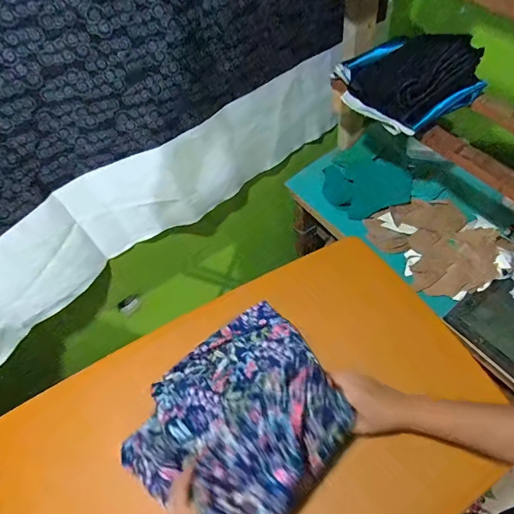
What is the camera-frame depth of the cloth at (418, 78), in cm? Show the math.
Opposite edges: (351, 109), (484, 47)
Actual size parallel to the image plane: about 27.7 cm
Size in the image = sqrt((484 - 351)^2 + (109 - 47)^2) = 147 px
Focal length: about 390 px
Depth = focal length * actual size / size in the image = 390 * 27.7 / 147 = 73.5 cm
